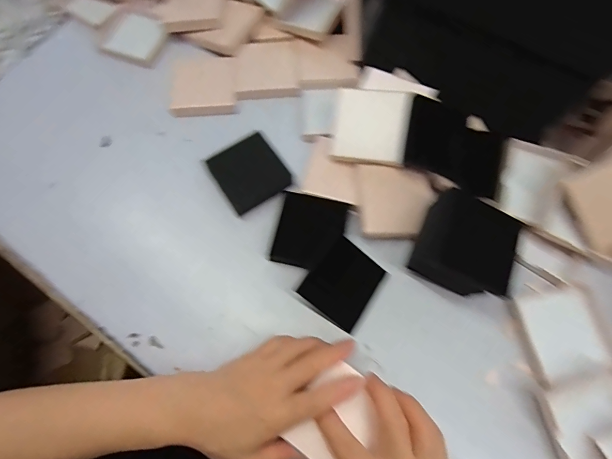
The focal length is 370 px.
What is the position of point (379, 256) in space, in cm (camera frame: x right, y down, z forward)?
(7.4, 2.7, 37.5)

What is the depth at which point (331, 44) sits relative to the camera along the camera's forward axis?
454 millimetres

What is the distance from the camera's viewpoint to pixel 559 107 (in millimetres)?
347

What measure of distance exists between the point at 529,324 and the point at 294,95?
35.4 centimetres

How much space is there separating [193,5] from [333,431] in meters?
0.501

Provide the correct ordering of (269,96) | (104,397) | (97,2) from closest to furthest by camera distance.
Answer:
1. (104,397)
2. (269,96)
3. (97,2)

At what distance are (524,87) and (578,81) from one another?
0.140 feet

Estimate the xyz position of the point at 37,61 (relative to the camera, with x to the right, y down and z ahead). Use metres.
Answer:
(-0.337, -0.211, 0.472)

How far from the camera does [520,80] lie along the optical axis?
354mm

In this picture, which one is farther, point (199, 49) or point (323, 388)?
point (199, 49)

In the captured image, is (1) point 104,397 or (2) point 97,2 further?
(2) point 97,2

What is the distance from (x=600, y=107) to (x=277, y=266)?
0.373 meters

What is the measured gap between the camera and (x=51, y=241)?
1.573 ft

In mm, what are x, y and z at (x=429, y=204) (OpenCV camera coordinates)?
(124, -24, 370)

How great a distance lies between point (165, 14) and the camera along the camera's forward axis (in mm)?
478

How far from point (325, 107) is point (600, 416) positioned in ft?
1.288

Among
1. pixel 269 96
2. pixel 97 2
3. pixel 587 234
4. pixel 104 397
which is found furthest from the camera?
pixel 97 2

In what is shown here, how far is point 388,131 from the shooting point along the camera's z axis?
1.226ft

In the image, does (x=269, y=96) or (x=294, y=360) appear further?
(x=269, y=96)

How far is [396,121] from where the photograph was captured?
0.374 metres

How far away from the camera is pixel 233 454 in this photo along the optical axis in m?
0.285

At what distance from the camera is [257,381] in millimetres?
302

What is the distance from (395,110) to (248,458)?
339 millimetres
